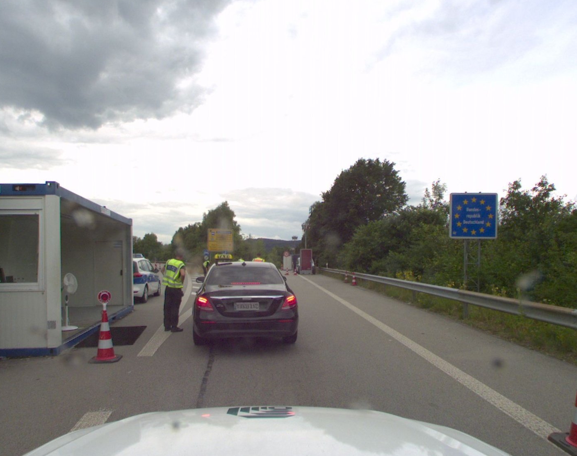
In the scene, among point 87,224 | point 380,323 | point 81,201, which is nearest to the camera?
point 81,201

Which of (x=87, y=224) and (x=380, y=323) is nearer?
(x=380, y=323)

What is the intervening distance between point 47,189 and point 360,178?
129 ft

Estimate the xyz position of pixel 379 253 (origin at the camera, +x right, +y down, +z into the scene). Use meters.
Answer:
(5.50, 1.57, 24.79)

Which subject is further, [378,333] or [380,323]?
[380,323]

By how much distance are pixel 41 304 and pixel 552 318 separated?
8.36m

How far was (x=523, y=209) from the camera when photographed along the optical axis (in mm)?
14431

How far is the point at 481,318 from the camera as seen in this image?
32.4 ft

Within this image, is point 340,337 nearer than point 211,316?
No

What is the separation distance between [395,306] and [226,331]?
8.08 meters

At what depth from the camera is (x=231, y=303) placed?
6143mm

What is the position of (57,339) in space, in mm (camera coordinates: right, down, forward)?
(-3754, 1788, 6054)

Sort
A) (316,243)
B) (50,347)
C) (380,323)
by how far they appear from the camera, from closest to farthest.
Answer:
(50,347), (380,323), (316,243)

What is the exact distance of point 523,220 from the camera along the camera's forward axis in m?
14.2

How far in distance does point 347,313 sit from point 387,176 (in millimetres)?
35090

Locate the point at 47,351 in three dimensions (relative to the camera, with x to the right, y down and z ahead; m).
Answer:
(-3.90, 1.96, 6.00)

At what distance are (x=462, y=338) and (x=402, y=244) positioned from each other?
17007 mm

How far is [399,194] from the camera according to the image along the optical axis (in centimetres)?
4292

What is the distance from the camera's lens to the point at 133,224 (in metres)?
12.1

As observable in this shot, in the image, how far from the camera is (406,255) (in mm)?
22401

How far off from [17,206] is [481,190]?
1353cm

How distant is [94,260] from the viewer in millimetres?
11773

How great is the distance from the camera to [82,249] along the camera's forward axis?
1159 cm
